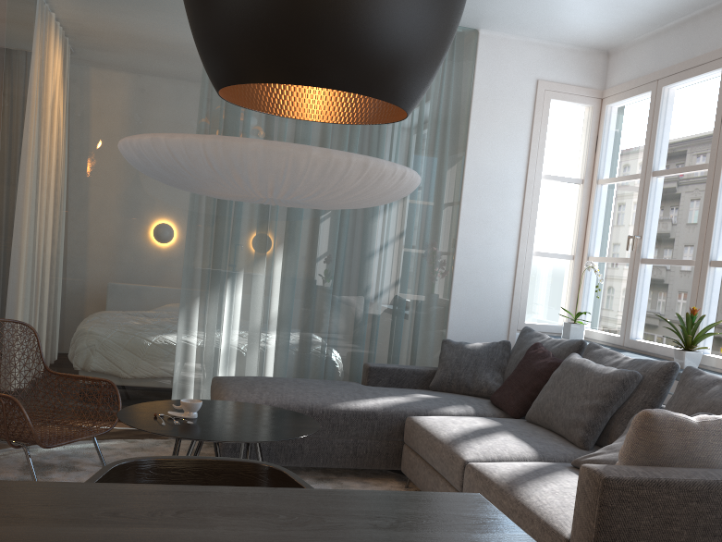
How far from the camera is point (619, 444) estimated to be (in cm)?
321

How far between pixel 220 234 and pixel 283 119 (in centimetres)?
83

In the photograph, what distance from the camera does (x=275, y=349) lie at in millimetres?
5338

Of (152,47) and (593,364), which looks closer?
(593,364)

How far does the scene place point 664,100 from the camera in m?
21.4

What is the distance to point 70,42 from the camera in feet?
16.5

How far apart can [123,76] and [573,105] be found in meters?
39.4

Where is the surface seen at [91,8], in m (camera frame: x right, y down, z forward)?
(-1.59, -1.53, 5.05)

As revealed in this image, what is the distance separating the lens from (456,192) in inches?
219

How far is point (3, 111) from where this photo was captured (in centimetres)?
497

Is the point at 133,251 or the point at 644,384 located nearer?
the point at 644,384

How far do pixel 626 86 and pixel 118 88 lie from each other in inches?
126

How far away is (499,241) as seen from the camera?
5.64 meters

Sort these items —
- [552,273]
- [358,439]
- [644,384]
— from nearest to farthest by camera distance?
1. [644,384]
2. [358,439]
3. [552,273]

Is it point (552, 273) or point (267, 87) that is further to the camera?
point (552, 273)

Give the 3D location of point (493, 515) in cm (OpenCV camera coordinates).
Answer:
(29, 53, 172)

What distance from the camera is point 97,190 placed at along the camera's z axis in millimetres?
5087

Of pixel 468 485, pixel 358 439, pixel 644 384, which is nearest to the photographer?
pixel 468 485

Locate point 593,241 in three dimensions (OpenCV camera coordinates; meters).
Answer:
(6.54, -0.82, 23.01)

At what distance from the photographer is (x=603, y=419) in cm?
370

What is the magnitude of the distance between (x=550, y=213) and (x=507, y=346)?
28.7 m

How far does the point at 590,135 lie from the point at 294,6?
504 cm

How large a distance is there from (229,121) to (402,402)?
6.85 ft
